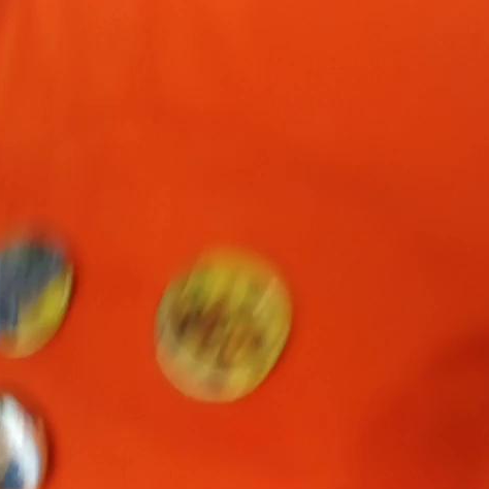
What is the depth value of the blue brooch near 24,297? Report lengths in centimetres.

17.2 cm

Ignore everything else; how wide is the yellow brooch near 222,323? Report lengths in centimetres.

4.2 cm

